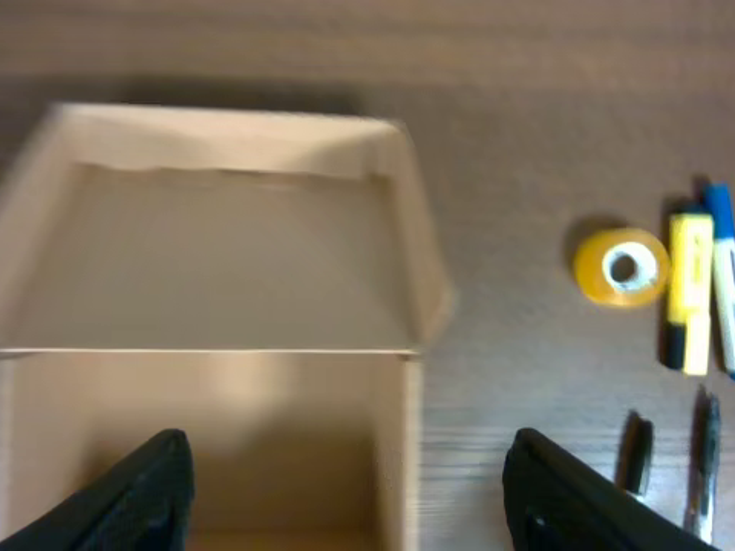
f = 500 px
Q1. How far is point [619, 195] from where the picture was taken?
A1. 35.6 cm

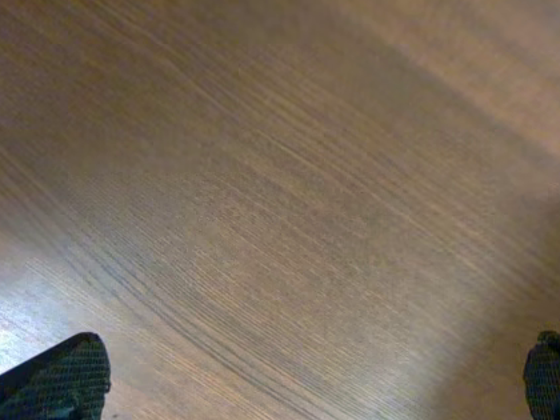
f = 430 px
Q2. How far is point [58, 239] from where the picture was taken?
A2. 35.4 cm

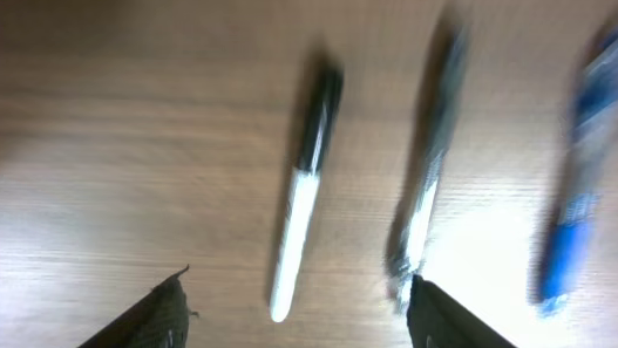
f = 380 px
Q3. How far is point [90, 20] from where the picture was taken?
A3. 15.8 cm

